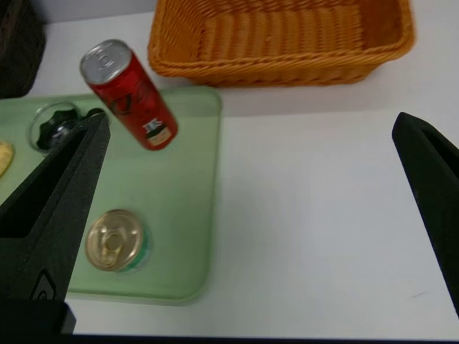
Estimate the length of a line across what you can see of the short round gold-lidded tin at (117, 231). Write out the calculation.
Physical span ≈ 6.5 cm
Edge pixels: (117, 209), (117, 271)
Span in pixels = 271 - 209 = 62 px
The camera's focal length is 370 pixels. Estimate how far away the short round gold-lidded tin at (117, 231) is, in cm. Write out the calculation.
Distance from the camera = focal length * physical span / span in pixels = 370 * 6.5 / 62 = 38.8 cm
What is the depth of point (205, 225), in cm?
41.1
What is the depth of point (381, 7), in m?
0.443
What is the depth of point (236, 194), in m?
0.421
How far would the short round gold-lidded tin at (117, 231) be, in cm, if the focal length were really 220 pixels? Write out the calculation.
Distance from the camera = focal length * physical span / span in pixels = 220 * 6.5 / 62 = 23.1 cm
